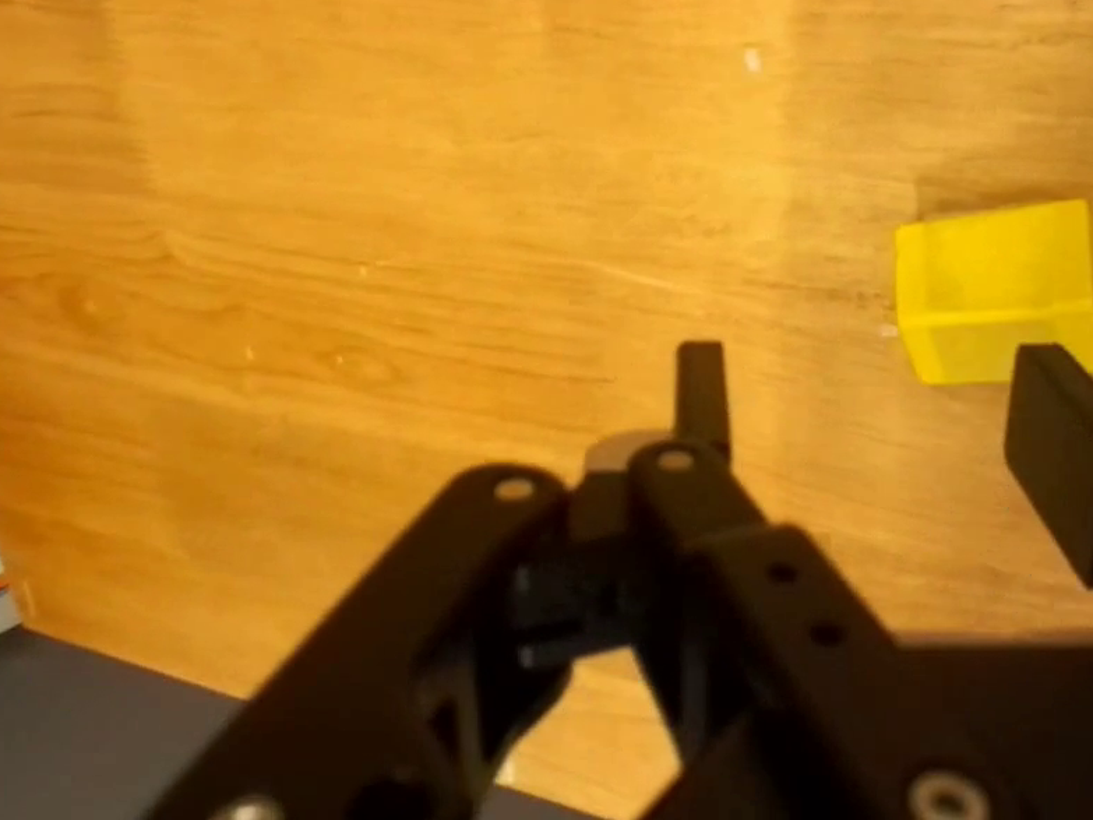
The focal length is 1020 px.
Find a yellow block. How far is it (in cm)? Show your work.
Position in the image: (998, 268)
Edge pixels: (988, 210), (1008, 375)
Size in the image = √((1008 − 988)² + (375 − 210)²) = 166 px
Real size ≈ 3.8 cm
Distance = focal length × real size ÷ size in the image = 1020 × 3.8 ÷ 166 = 23.3 cm
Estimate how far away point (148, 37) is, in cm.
31.5
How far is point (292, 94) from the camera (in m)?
0.303
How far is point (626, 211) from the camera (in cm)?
27.8
